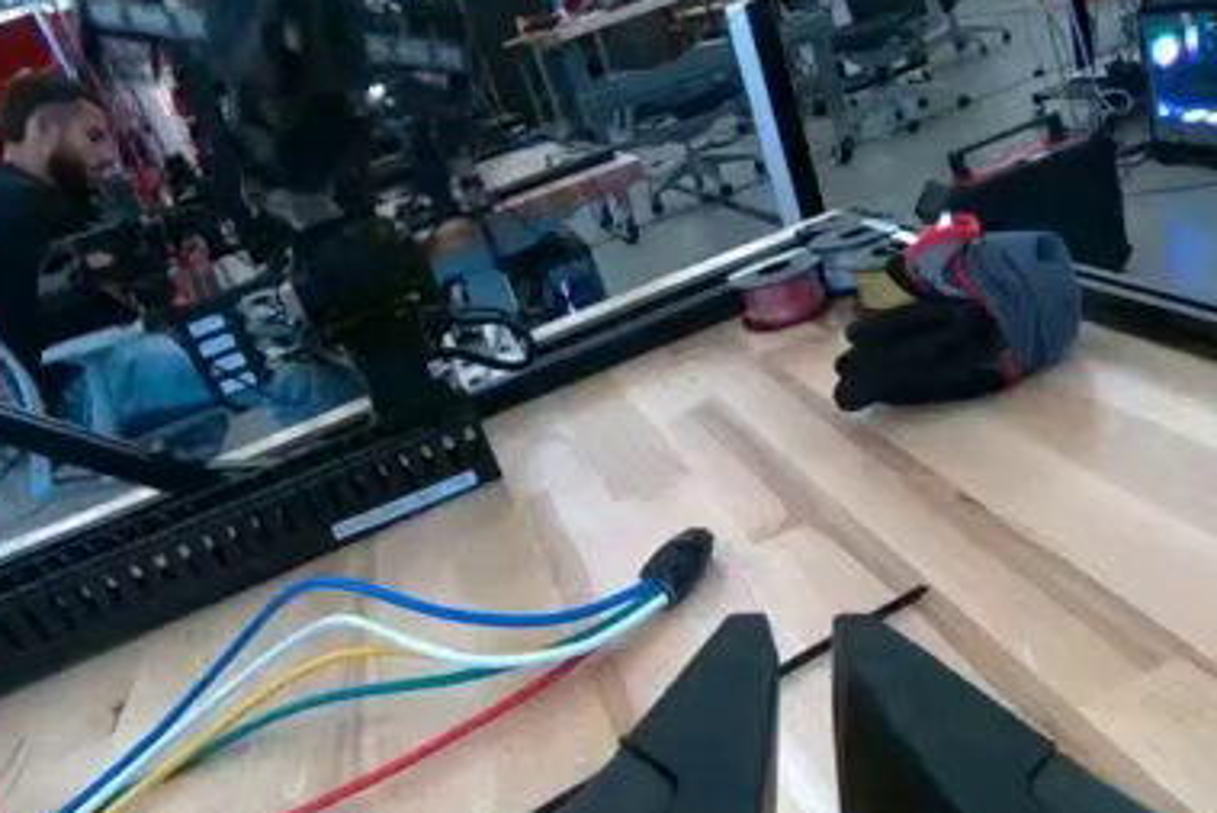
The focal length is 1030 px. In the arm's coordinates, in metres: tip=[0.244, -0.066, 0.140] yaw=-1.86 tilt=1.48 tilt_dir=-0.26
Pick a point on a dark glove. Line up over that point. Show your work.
Dark glove: at (926, 358)
Spot straight below the gripper: below the image
Error right in the image ≈ 0.052 m
Error up in the image ≈ 0.399 m
Image right, in the arm's axes = (cos(yaw), sin(yaw)) = (cos(-1.86), sin(-1.86)) = (-0.285, -0.958)
Image up, in the arm's axes = (-sin(yaw), cos(yaw)) = (0.958, -0.285)
Move = error right × image right + error up × image up = 0.052 × (-0.285, -0.958) + 0.399 × (0.958, -0.285) = (0.367, -0.164) m
New position = tip + move = (0.244, -0.066) + (0.367, -0.164) = (0.611, -0.230) m
Length of the move = √(0.367² + (-0.164)²) = 0.402 m
Lined up before the move (within 0.02 m)? 0.402 ≥ 0.02, so no
